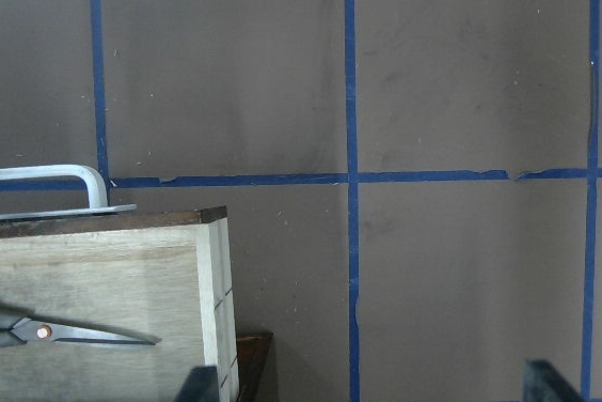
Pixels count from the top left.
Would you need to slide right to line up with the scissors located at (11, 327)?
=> No.
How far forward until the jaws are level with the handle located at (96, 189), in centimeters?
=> 17.0 centimeters.
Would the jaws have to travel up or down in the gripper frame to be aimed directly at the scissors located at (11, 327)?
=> Down.
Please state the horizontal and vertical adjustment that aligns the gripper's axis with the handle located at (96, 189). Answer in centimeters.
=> Left 16.8 centimeters and up 4.5 centimeters.
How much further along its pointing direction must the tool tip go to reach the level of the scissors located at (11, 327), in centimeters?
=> 18.5 centimeters.
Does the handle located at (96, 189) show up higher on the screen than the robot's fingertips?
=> Yes.
